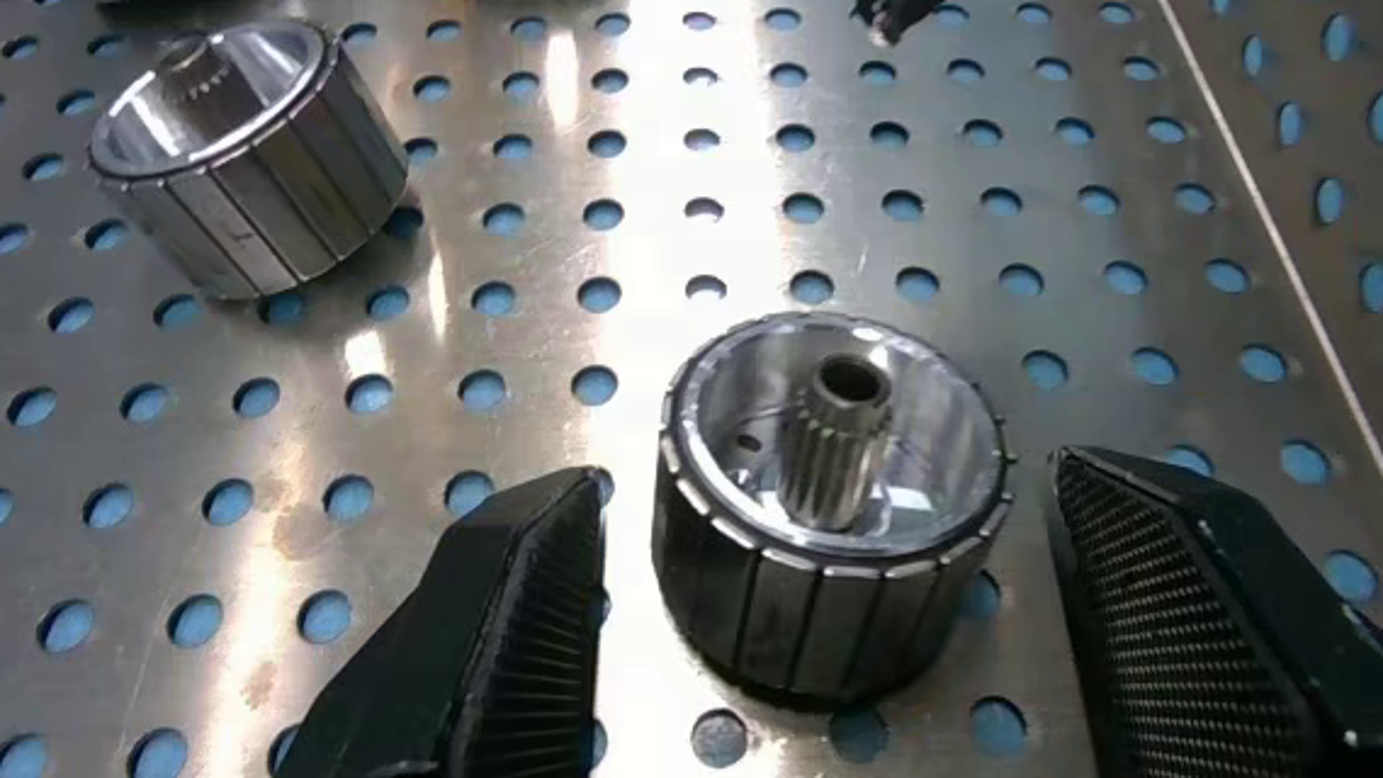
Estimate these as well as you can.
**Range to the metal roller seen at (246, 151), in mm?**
123 mm

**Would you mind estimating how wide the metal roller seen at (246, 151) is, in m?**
0.035 m

